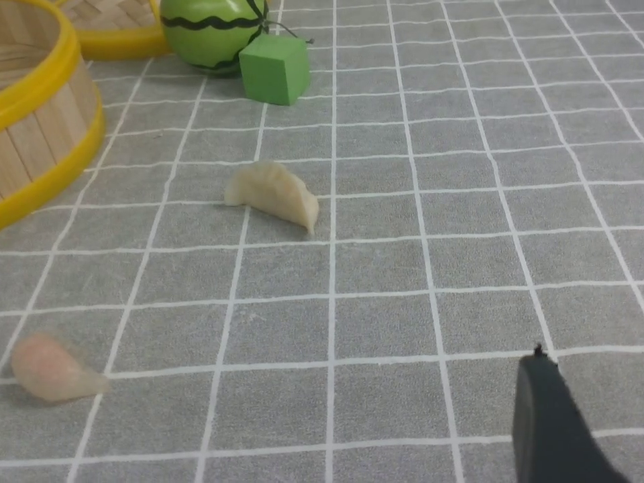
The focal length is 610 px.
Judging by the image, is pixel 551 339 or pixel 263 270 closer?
pixel 551 339

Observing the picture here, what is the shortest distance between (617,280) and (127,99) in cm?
34.5

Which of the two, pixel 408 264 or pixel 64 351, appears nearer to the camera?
pixel 64 351

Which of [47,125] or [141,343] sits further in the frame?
[47,125]

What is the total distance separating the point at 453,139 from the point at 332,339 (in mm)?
174

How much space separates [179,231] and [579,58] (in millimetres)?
323

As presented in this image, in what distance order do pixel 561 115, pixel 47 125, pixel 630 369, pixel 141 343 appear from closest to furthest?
pixel 630 369
pixel 141 343
pixel 47 125
pixel 561 115

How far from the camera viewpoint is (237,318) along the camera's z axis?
28.8 centimetres

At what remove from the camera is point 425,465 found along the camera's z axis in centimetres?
22.6

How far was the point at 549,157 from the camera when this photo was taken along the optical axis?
363 mm

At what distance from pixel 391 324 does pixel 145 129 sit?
23.3 cm

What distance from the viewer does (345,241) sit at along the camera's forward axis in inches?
12.66

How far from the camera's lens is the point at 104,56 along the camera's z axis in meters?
0.50

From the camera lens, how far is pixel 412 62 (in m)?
0.46

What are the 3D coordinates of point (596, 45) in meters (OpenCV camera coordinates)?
(0.212, -0.152, 0.462)

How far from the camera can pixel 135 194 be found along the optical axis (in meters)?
0.37

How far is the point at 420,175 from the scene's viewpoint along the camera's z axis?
35.9 centimetres

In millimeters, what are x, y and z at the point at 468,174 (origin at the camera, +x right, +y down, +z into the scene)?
(87, -40, 356)

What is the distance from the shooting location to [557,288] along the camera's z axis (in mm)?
285

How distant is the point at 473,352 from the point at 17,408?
0.19m

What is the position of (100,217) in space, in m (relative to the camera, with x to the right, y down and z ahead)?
(-0.123, -0.013, 0.352)

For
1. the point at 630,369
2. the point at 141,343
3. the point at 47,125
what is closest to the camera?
the point at 630,369

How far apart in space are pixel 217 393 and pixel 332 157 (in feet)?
0.57
